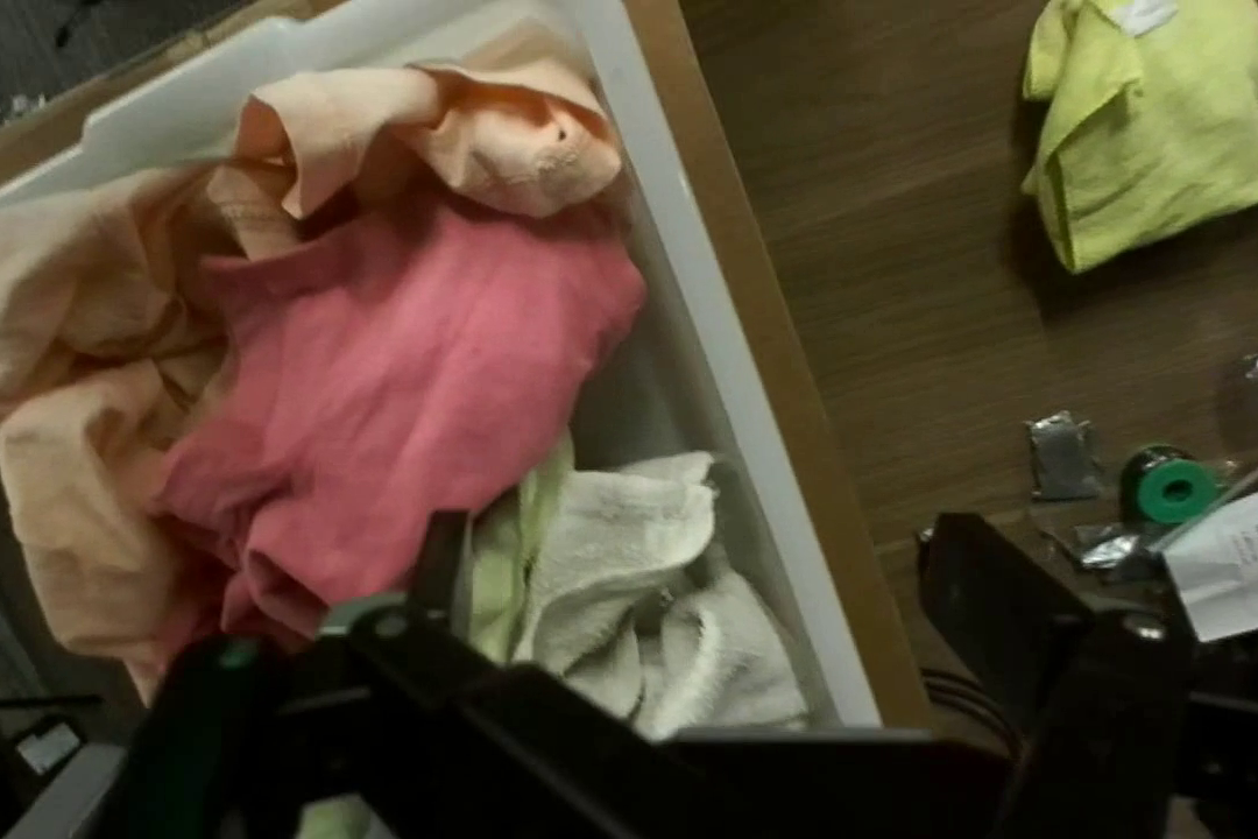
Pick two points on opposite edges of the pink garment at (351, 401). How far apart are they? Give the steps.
Real size ~ 17.9 cm
Edges: (159, 499), (628, 260)
Size in pixels = sqrt((628 - 159)**2 + (499 - 260)**2) = 526 px
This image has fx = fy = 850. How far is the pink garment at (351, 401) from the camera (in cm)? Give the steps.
Depth = focal length * real size / size in pixels = 850 * 17.9 / 526 = 28.9 cm
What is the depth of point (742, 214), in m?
0.343
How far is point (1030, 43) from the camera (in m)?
0.526
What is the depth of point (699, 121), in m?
0.329
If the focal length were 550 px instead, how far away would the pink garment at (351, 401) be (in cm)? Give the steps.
Depth = focal length * real size / size in pixels = 550 * 17.9 / 526 = 18.7 cm
